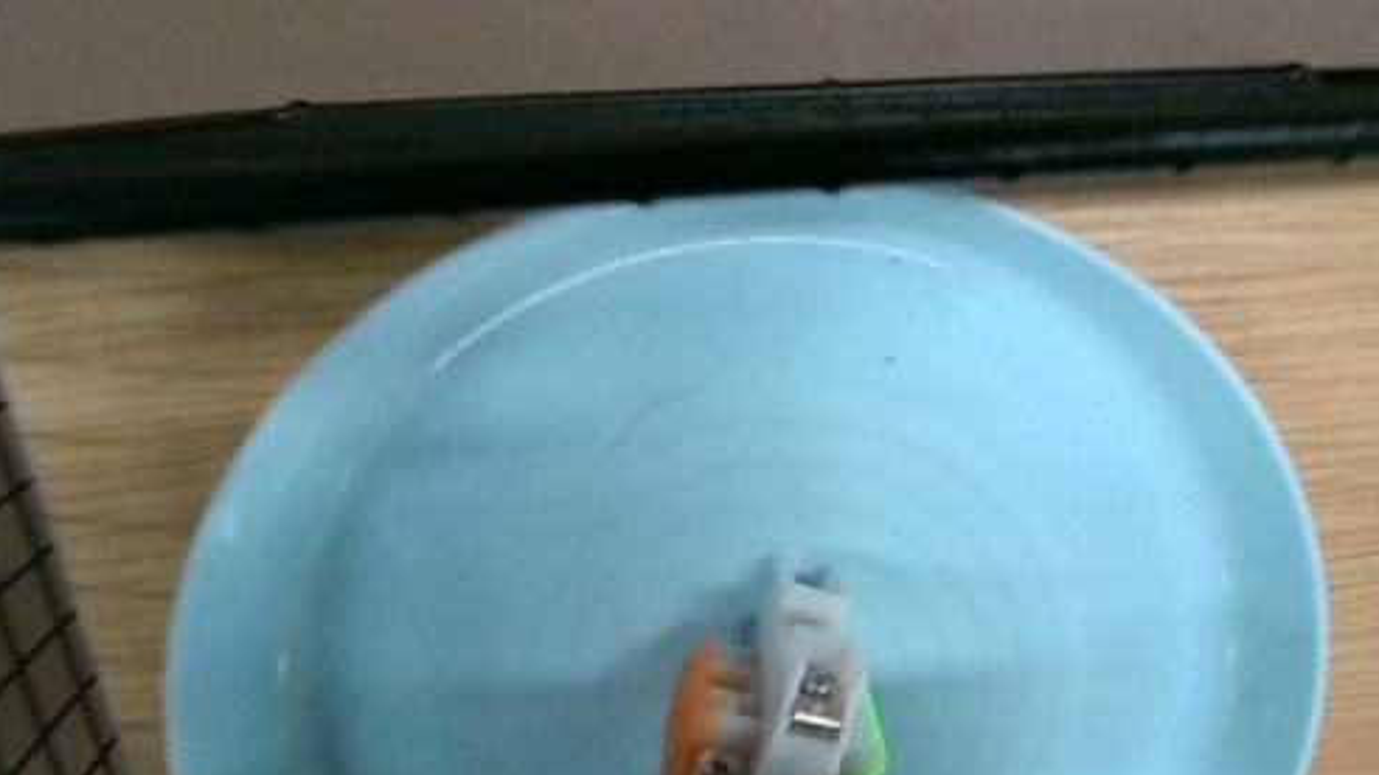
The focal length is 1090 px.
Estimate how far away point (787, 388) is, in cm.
17.4
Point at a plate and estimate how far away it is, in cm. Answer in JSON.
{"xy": [543, 473], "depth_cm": 17.3}
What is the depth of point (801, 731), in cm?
15.7
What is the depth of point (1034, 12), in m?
0.32
